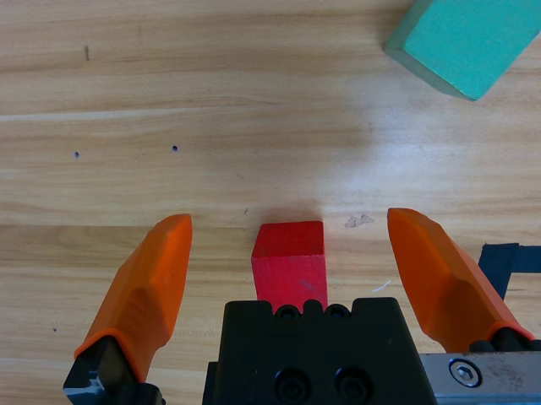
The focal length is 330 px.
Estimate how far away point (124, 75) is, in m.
0.189
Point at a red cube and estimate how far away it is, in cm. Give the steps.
Position in the image: (289, 264)
Edges: (252, 268), (325, 264)
Span in the image = sqrt((325 - 252)^2 + (268 - 264)^2) = 73 px
Physical span ≈ 4.0 cm
Distance from the camera = focal length * physical span / span in the image = 330 * 4.0 / 73 = 18.1 cm
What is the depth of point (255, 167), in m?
0.202
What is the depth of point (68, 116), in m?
0.203
